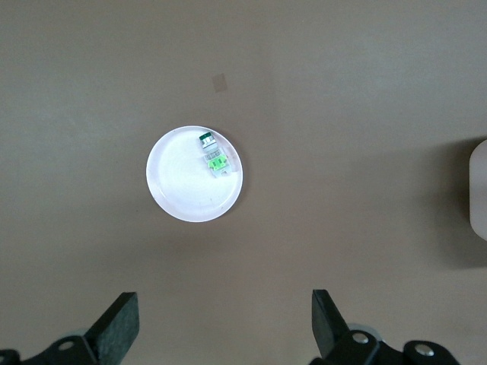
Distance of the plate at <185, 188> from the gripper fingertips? about 0.432 metres
